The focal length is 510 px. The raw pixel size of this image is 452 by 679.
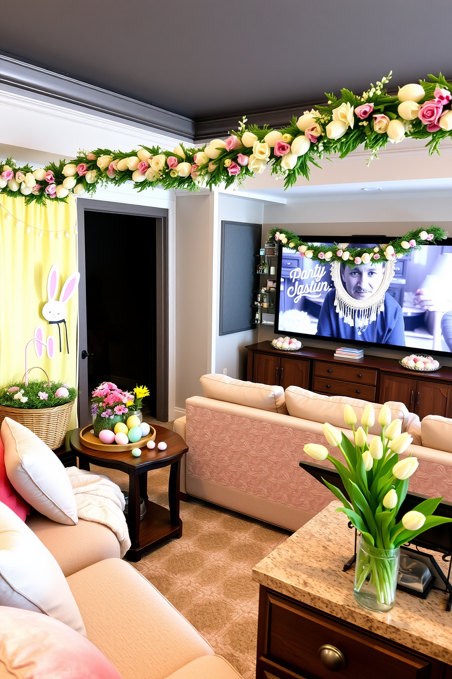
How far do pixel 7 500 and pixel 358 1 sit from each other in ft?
8.53

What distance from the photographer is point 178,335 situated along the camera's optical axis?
5.38 metres

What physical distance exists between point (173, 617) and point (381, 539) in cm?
89

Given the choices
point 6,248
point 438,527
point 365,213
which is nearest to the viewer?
point 438,527

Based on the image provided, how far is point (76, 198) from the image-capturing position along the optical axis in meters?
4.14

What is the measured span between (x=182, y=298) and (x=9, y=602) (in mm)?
4098

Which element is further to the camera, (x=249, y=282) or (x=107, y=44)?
(x=249, y=282)

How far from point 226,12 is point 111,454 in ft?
7.61

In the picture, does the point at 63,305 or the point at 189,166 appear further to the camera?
the point at 63,305

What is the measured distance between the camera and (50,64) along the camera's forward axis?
314 cm

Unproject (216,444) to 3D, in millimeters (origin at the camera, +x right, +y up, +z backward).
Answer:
(-63, -677, -3314)

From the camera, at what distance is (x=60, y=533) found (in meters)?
2.22

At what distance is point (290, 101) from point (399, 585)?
337 centimetres

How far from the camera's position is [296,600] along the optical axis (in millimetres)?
1370

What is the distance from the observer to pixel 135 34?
8.74ft

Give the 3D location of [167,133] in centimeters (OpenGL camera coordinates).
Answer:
(-48, 169, -423)

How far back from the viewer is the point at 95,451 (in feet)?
9.64

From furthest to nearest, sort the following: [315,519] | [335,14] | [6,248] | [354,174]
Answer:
[354,174], [6,248], [335,14], [315,519]

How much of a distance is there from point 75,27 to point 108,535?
8.17 ft

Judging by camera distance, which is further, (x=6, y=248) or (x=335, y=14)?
(x=6, y=248)

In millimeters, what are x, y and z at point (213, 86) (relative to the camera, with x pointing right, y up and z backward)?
(-84, 1695, -3449)

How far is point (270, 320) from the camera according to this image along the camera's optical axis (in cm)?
600

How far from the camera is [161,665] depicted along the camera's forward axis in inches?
61.6
